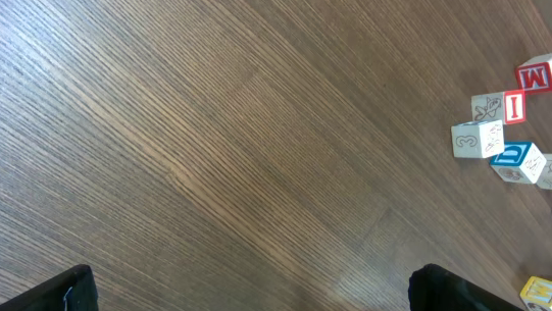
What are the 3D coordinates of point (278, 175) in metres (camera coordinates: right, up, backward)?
(0.001, -0.015, -0.249)

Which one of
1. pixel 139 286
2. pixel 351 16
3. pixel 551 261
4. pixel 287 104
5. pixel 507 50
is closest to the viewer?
pixel 139 286

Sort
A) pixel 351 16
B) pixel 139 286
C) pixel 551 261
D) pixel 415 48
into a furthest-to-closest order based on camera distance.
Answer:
1. pixel 551 261
2. pixel 415 48
3. pixel 351 16
4. pixel 139 286

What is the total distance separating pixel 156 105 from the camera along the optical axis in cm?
21.2

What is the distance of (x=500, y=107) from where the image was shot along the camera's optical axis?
31.0 centimetres

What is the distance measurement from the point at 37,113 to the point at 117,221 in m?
0.079

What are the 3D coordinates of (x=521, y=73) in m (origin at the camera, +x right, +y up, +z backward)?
(0.255, 0.085, -0.356)

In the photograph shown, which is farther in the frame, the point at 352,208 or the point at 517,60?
the point at 517,60

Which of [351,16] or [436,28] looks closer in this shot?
[351,16]

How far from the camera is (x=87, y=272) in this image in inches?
3.46

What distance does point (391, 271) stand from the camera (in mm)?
298

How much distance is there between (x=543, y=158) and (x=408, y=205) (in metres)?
0.150

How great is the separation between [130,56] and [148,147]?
5.8cm

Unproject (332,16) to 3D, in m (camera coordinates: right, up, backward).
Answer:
(0.044, 0.110, -0.267)

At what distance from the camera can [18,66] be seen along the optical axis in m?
0.180

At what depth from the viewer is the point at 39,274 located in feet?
0.609

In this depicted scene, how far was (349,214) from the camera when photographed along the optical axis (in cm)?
27.7

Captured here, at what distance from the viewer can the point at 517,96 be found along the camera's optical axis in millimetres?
315

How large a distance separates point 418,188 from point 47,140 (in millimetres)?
294

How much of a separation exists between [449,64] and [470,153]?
3.39 inches

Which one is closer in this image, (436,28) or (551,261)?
(436,28)

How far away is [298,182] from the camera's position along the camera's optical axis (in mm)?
257

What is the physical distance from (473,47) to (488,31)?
0.028 metres
